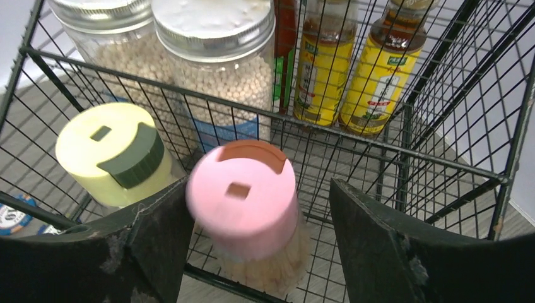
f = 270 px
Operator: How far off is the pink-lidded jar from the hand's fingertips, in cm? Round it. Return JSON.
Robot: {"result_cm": 5}
